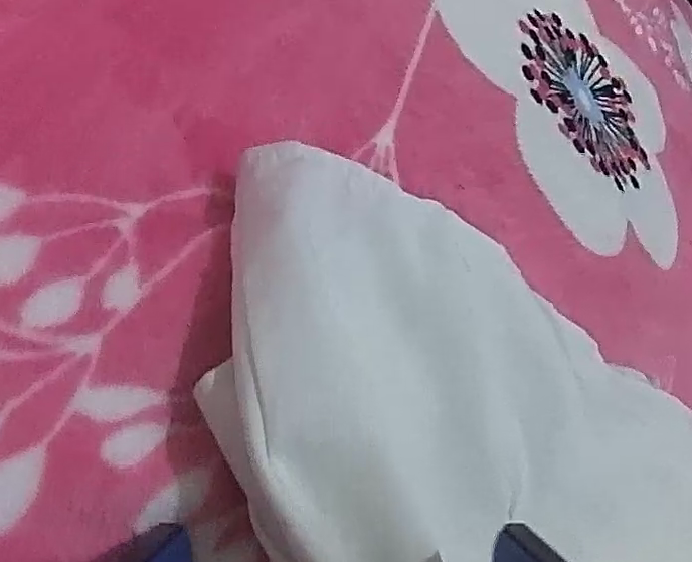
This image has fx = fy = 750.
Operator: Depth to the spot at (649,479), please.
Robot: 26.9 cm.
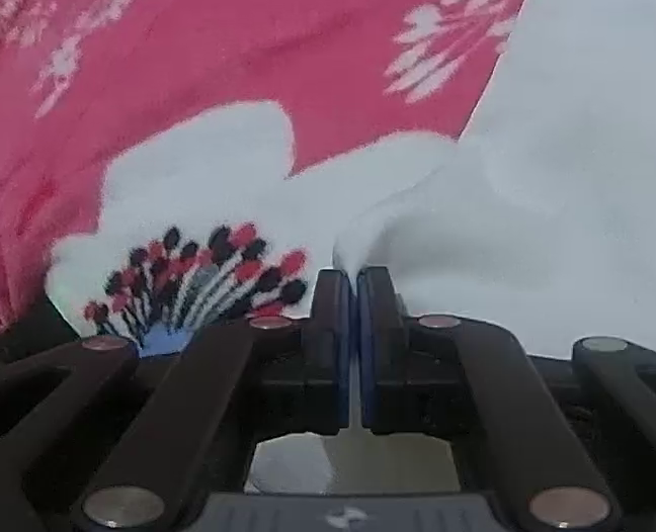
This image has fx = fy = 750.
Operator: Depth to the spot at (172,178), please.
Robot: 32.6 cm.
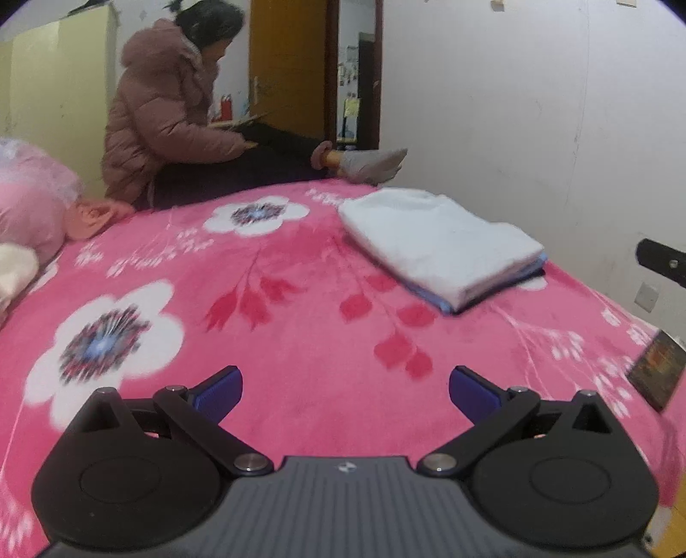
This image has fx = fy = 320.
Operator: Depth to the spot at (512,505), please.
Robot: 4.3 cm.
